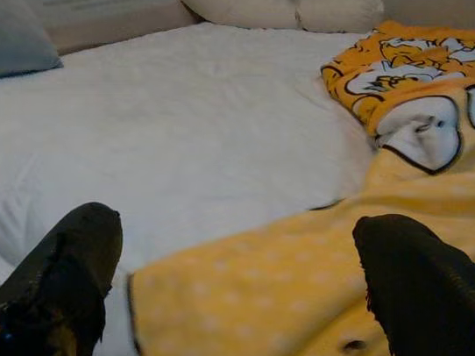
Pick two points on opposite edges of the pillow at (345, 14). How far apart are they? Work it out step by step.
Physical size: about 26.3 cm
Edges: (297, 14), (383, 14)
Size in pixels = 383 - 297 = 86 px
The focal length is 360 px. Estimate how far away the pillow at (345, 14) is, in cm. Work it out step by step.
Depth = focal length * physical size / size in pixels = 360 * 26.3 / 86 = 110.1 cm
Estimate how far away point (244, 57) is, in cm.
93.4
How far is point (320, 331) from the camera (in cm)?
23.2
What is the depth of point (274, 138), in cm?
53.6
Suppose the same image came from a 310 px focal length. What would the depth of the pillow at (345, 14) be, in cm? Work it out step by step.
Depth = focal length * physical size / size in pixels = 310 * 26.3 / 86 = 94.8 cm
